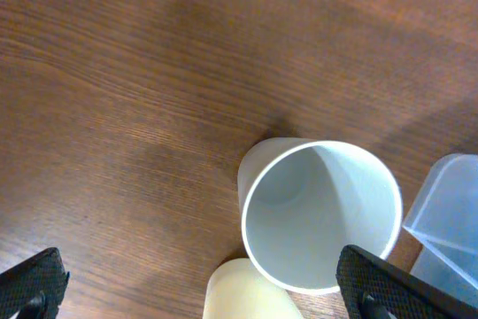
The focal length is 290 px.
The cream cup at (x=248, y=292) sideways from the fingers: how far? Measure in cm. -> Close to 2.8 centimetres right.
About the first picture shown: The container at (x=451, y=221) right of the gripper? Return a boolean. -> true
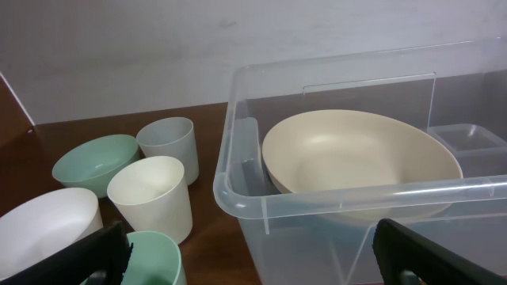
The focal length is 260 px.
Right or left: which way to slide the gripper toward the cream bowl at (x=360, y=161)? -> Should be right.
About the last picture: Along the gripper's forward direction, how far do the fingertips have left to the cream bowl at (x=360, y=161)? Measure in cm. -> Roughly 21.6 centimetres.
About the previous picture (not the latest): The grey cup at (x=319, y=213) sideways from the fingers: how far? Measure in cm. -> 7.8 centimetres right, roughly.
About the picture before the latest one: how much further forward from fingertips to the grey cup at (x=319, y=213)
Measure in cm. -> Close to 8.7 centimetres.
